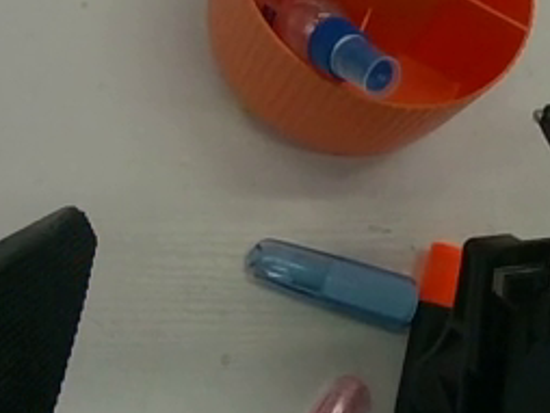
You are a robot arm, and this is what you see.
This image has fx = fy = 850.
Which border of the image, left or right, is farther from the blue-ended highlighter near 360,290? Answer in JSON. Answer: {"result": "left"}
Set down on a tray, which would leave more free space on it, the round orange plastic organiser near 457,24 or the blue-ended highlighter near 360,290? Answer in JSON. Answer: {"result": "the blue-ended highlighter"}
